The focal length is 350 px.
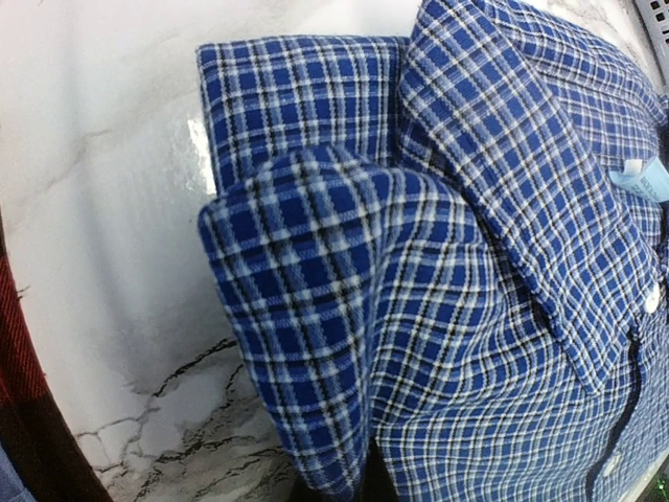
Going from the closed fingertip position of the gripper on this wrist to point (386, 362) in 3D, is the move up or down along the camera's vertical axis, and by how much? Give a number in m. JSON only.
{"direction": "up", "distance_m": 0.028}

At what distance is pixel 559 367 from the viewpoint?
9.0 centimetres

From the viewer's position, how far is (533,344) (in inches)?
3.44

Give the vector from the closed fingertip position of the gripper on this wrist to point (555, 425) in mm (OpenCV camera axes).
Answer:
(72, 4, 3)

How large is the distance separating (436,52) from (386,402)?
0.084 meters

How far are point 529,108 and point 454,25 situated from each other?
26 mm

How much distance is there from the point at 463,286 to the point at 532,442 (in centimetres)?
7.0

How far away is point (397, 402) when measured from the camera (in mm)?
85

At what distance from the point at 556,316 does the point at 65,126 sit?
0.141 meters

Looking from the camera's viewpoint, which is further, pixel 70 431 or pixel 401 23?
pixel 401 23

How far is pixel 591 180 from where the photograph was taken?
0.255 ft

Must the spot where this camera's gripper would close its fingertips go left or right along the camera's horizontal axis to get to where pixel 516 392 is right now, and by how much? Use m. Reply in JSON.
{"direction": "right", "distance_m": 0.051}

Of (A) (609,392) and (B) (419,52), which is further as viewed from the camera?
(A) (609,392)

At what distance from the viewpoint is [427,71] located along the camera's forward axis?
0.220ft

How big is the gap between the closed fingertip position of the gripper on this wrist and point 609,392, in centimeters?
9.9

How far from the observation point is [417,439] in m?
0.091

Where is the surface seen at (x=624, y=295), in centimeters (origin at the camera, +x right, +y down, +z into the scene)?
(9.1, 1.2, 8.7)

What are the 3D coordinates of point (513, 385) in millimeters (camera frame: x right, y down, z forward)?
(50, 37, 89)

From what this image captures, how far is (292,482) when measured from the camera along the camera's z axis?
95 millimetres

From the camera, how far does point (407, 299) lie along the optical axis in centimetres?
7.8

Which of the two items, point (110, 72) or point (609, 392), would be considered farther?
point (609, 392)

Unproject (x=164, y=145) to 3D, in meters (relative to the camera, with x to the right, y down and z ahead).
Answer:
(-0.044, -0.028, 0.078)

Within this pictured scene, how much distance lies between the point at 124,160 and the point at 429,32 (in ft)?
0.256

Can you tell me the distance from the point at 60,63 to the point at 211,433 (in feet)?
0.369

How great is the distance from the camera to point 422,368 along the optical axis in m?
0.081
